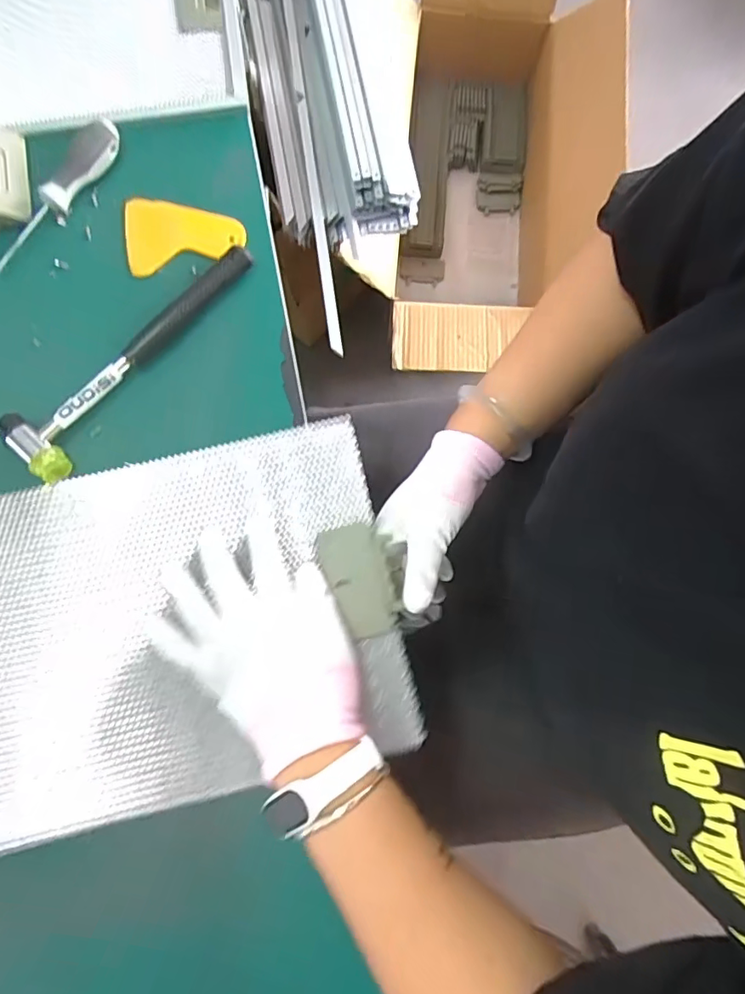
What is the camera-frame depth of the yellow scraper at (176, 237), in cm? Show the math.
Edge pixels: (126, 257), (244, 226)
Physical span across the view ~ 10.7 cm
Span in the image = sqrt((244 - 126)**2 + (257 - 226)**2) = 122 px
Focal length ~ 520 px
Depth = focal length * physical span / span in the image = 520 * 10.7 / 122 = 45.6 cm
